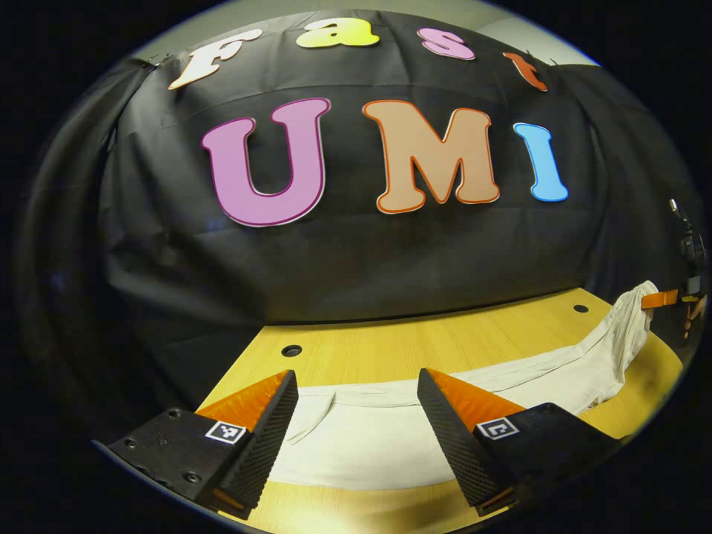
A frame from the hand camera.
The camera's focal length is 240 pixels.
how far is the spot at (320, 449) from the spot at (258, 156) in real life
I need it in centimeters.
around 68.8 centimeters
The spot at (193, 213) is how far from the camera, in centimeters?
around 50.5 centimeters
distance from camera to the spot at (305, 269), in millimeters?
around 607 millimeters
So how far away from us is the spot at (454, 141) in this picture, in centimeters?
around 48.4 centimeters
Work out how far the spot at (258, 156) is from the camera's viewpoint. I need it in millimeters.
around 478 millimeters
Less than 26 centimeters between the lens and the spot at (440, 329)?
nope
